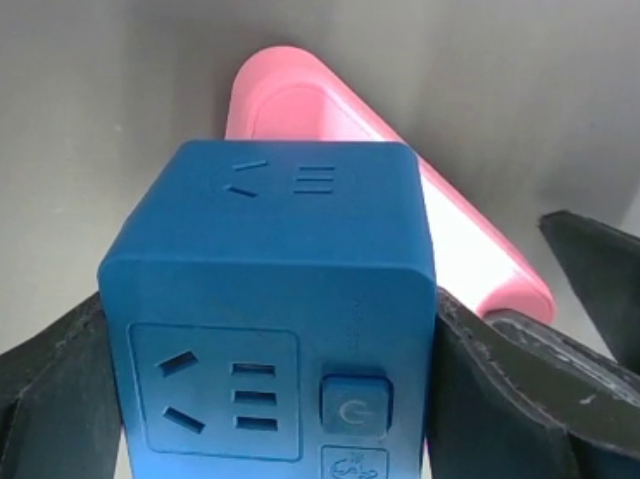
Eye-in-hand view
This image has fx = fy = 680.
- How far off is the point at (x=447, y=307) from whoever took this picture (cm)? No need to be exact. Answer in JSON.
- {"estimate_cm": 13}
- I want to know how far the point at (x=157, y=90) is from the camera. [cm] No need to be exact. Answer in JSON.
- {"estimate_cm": 19}
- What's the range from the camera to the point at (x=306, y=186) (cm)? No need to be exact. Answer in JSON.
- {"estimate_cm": 13}
